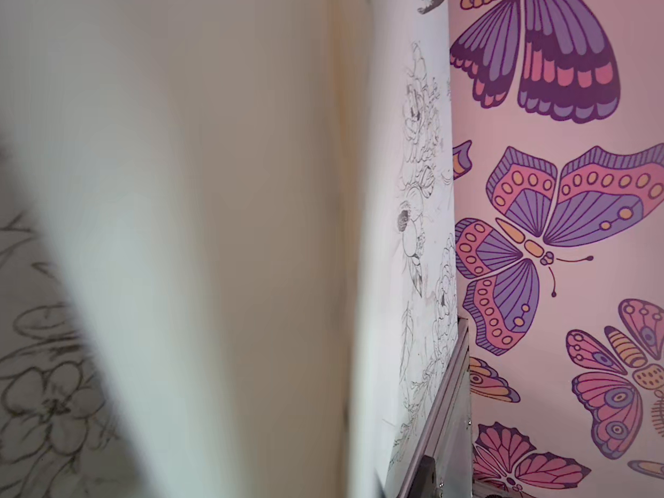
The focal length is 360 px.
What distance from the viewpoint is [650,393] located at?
1.314ft

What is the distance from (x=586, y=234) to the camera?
1.243ft

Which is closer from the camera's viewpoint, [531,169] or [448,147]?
[448,147]

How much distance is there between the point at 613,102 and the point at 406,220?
0.25m

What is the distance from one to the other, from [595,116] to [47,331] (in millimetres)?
435

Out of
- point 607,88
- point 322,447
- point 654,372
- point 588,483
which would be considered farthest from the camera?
point 588,483

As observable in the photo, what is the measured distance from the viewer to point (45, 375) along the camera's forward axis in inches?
3.18

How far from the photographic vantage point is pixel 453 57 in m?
0.39

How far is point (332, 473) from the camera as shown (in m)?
0.07

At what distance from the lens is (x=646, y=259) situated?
14.18 inches

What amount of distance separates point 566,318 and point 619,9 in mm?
296

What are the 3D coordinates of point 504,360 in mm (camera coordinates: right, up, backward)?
(226, -136, -473)

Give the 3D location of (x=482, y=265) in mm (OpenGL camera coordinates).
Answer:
(186, -18, -445)

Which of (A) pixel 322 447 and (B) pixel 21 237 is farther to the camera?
(A) pixel 322 447

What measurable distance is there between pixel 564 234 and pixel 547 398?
209mm

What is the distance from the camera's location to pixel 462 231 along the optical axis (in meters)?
0.44

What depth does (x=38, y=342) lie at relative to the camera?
3.13 inches
